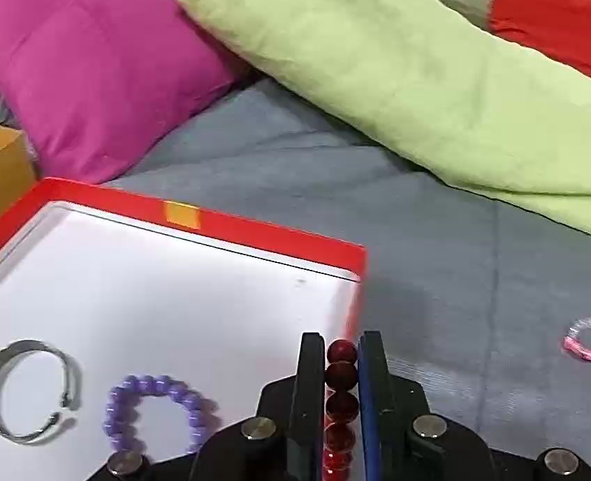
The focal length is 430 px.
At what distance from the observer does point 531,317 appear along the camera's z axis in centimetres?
26.9

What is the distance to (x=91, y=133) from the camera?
1.123 ft

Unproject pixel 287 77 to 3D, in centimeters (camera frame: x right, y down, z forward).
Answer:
(-0.9, -15.3, 38.5)

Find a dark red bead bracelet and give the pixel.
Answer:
[342,384]

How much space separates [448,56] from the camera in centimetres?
40.5

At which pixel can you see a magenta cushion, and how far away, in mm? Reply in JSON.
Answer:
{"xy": [91, 35], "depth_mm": 347}

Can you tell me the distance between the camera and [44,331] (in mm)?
228

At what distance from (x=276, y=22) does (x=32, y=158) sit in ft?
0.841

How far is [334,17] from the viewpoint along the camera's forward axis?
353 mm

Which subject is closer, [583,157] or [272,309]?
[272,309]

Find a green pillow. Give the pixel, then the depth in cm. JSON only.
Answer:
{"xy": [475, 105], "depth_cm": 36.5}

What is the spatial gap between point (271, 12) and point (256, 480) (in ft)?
1.240

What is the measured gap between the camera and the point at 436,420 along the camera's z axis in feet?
0.256

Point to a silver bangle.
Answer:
(31, 402)

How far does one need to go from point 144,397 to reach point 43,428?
0.195 feet

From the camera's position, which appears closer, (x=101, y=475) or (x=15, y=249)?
(x=101, y=475)

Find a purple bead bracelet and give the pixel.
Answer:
[157, 412]

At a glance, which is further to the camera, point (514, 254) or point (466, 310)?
point (514, 254)

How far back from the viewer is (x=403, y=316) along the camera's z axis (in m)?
0.267

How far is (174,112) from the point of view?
1.335 ft

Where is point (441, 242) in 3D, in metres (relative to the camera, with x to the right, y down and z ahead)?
(0.114, 0.002, 0.323)

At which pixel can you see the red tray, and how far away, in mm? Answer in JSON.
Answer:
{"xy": [223, 220], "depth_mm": 271}

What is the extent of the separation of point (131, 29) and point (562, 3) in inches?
31.10
